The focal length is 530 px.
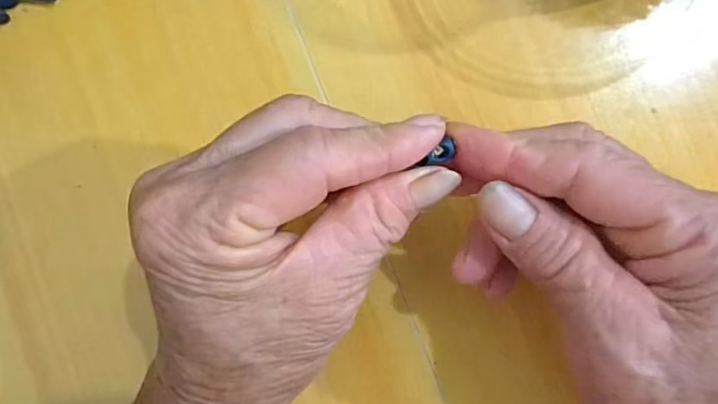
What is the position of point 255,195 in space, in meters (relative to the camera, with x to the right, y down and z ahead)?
(-0.027, -0.002, 0.141)

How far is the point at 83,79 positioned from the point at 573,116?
0.222m

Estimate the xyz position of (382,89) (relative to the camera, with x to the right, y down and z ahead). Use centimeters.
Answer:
(1.1, -5.0, 23.3)

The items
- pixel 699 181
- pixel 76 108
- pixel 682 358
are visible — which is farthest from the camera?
pixel 76 108

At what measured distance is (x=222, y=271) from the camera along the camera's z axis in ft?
0.474

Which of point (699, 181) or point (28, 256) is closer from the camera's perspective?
point (699, 181)

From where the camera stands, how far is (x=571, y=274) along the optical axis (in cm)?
15.2

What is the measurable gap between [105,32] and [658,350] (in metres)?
0.255

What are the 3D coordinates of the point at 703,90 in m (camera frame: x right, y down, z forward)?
(0.147, -0.048, 0.218)

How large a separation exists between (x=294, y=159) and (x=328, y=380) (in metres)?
0.122

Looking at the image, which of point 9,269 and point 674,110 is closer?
point 674,110

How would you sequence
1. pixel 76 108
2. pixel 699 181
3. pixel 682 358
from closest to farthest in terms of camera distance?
1. pixel 682 358
2. pixel 699 181
3. pixel 76 108

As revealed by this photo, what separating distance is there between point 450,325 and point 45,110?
0.679 ft

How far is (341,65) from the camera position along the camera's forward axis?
0.768 feet

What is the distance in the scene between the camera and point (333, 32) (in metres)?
0.235

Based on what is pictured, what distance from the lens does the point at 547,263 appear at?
156 mm

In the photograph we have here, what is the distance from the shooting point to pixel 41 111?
0.248 metres

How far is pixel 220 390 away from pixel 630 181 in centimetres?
13.2

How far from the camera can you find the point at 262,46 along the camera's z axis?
238 mm

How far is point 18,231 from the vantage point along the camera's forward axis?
0.821ft

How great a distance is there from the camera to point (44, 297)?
249mm

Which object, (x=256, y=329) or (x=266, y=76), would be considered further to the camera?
(x=266, y=76)

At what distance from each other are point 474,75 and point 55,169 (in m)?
0.195
